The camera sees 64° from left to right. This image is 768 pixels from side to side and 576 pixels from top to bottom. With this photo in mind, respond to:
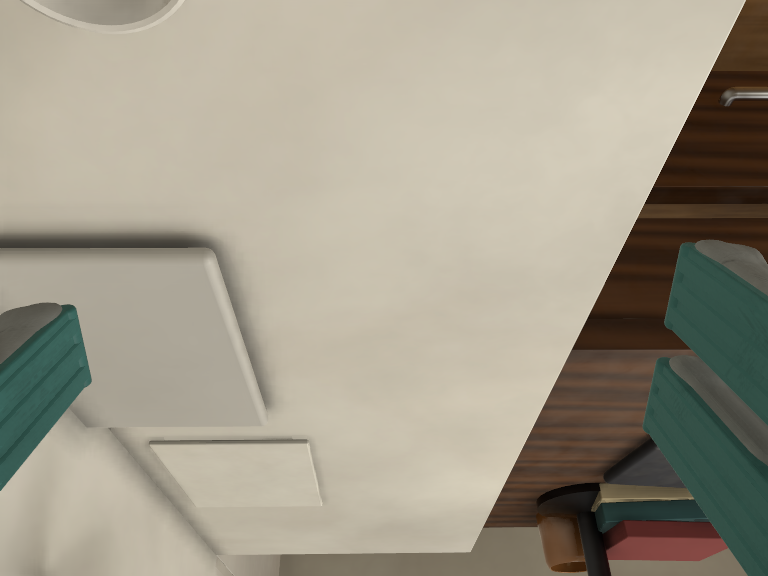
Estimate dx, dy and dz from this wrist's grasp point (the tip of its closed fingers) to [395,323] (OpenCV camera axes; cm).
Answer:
(1.4, 2.5, 49.4)

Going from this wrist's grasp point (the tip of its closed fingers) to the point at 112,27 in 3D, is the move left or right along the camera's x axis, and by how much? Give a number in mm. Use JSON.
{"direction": "left", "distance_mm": 113}

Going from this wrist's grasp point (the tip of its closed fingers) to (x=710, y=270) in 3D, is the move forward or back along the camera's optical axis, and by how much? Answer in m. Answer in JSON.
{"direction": "back", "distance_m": 0.018}

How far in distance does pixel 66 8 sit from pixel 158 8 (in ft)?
0.129

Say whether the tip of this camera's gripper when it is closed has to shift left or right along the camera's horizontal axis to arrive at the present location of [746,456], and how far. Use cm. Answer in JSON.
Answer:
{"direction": "right", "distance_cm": 6.2}

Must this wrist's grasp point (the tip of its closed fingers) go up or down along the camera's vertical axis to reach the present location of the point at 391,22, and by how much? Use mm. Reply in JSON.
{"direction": "up", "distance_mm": 167}

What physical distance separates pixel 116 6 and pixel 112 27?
0.048 feet

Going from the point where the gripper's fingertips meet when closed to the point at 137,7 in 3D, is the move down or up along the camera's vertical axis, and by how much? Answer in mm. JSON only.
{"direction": "up", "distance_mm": 132}

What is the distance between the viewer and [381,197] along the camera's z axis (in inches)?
18.88

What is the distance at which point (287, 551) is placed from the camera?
1.358 metres

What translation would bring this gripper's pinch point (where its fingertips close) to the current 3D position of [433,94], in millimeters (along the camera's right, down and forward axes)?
(34, -137, 274)

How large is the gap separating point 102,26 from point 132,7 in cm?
1.6

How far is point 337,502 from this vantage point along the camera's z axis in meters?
1.086

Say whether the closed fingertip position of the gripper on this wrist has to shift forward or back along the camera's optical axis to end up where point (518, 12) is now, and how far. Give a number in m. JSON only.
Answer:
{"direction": "forward", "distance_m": 0.229}

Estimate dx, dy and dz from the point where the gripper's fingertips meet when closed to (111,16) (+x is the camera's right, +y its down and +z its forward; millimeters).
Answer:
(-114, -127, 135)

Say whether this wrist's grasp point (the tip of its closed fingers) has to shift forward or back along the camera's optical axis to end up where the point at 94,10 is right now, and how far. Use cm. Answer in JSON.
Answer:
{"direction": "forward", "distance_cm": 13.6}

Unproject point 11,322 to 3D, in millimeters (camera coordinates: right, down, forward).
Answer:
(-69, 6, 115)

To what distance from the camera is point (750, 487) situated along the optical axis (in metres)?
0.100

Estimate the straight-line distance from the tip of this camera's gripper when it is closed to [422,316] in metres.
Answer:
0.487

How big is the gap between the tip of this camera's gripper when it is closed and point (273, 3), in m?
0.289
